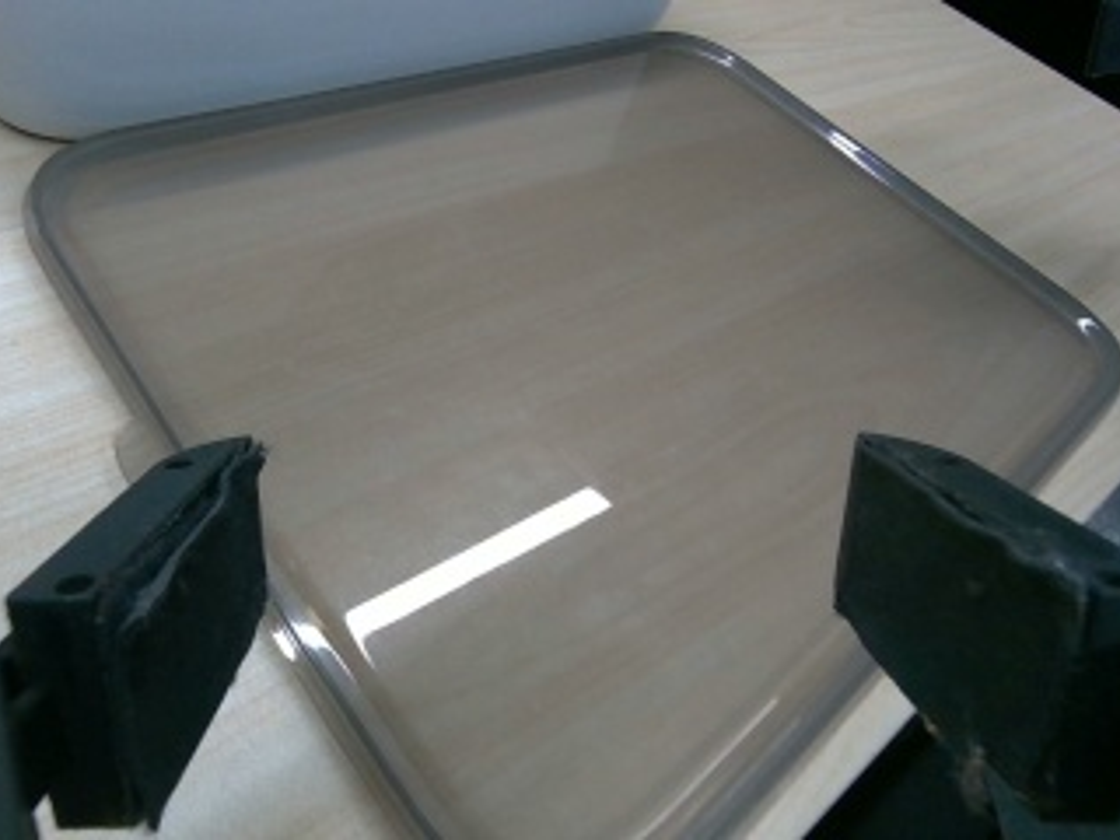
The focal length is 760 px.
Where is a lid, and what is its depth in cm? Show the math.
Pixel: (540, 351)
Edge pixels: (262, 108), (872, 675)
Apparent size = sqrt((872 - 262)^2 + (675 - 108)^2) = 833 px
Actual size: about 24.5 cm
Distance = focal length * actual size / apparent size = 760 * 24.5 / 833 = 22.4 cm
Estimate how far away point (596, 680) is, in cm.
16.3
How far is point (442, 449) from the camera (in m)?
0.19
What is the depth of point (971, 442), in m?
0.24
